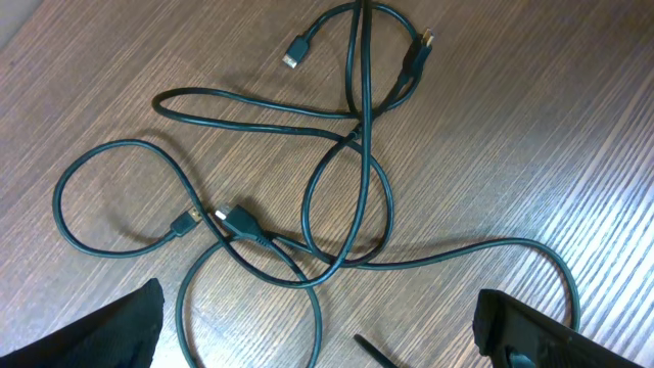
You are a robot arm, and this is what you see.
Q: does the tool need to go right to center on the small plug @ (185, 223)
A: Nope
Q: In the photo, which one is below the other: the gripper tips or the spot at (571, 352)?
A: The spot at (571, 352)
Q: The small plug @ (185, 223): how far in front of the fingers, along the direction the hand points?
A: 6.9 in
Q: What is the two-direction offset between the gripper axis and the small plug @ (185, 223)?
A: 4.8 in to the left, then 3.1 in down
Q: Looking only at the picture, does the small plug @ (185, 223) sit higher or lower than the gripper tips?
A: Higher
